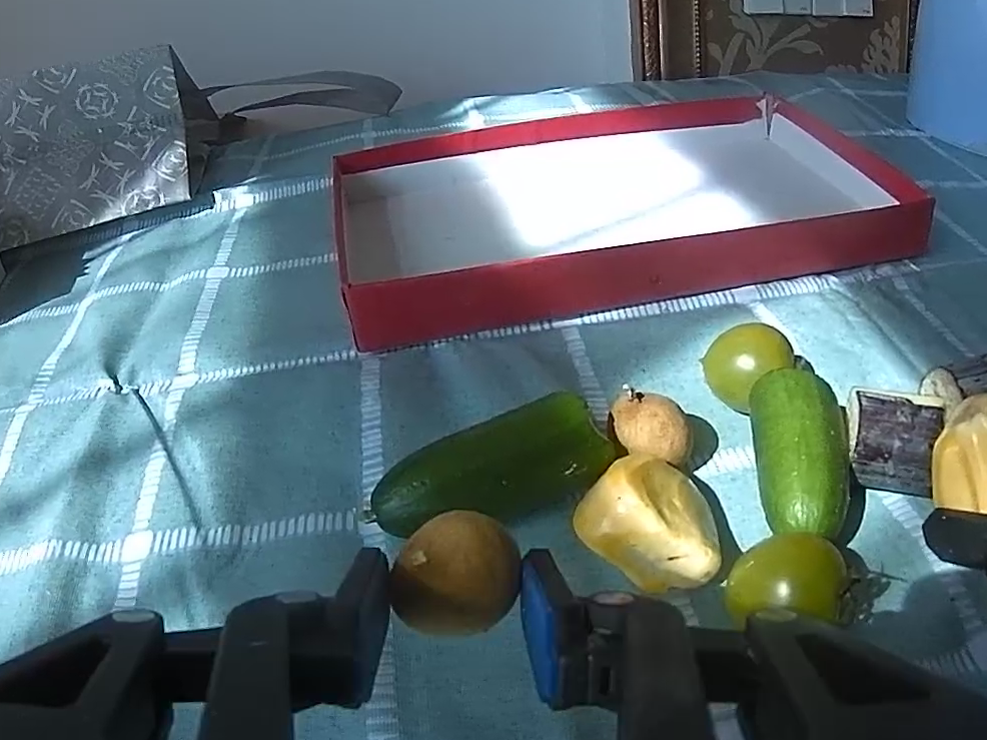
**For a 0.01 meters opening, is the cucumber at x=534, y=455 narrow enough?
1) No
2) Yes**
1)

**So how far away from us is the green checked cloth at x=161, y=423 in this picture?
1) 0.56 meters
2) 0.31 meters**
2)

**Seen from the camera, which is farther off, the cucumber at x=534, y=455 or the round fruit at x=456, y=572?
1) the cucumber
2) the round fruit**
1)

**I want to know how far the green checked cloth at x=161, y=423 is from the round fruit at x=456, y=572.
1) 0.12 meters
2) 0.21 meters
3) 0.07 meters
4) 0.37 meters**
2)

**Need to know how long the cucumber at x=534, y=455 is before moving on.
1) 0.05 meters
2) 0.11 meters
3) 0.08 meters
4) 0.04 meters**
3)

